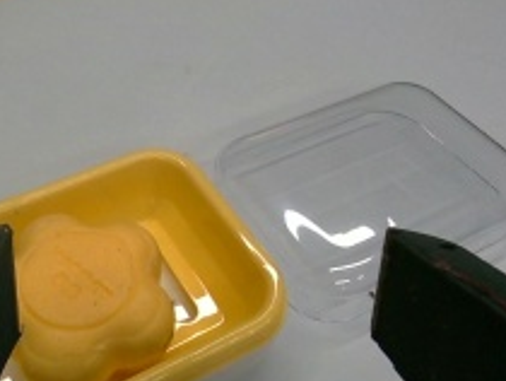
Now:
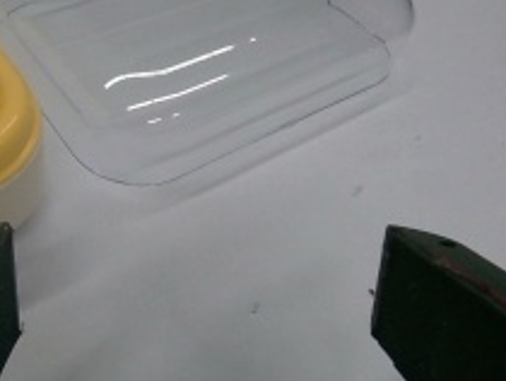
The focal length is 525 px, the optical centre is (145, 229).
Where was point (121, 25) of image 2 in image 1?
[301, 183]
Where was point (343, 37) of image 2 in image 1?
[473, 194]
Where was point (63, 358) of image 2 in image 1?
out of view
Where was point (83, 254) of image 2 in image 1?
[297, 374]
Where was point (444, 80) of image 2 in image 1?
out of view
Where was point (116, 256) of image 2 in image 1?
[320, 377]
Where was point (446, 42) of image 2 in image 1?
out of view
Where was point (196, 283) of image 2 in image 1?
out of view
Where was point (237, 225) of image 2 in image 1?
hidden
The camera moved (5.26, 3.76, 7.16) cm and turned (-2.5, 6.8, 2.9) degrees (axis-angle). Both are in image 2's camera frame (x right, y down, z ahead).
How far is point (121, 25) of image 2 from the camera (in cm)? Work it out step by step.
In image 1: (301, 183)
Lens distortion: small
Corrected for the turn = (301, 183) rotated by (2.5, -6.8, -2.9) degrees = (233, 155)
Shift in y = 155 - 25 = 130 px
Pixels from centre = 155 - 229 = -74 px
Depth = (focal length * move down - pixels from centre * move ahead) / shift = (525 * 3.76 - (-74) * 7.16) / 130 = (1974 - (-529.84)) / 130 = 2503.84 / 130 = 19.3 cm
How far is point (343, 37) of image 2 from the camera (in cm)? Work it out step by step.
In image 1: (473, 194)
Lens distortion: small
Corrected for the turn = (473, 194) rotated by (2.5, -6.8, -2.9) degrees = (391, 160)
Shift in y = 160 - 37 = 123 px
Pixels from centre = 160 - 229 = -69 px
Depth = (focal length * move down - pixels from centre * move ahead) / shift = (525 * 3.76 - (-69) * 7.16) / 123 = (1974 - (-494.04)) / 123 = 2468.04 / 123 = 20.1 cm
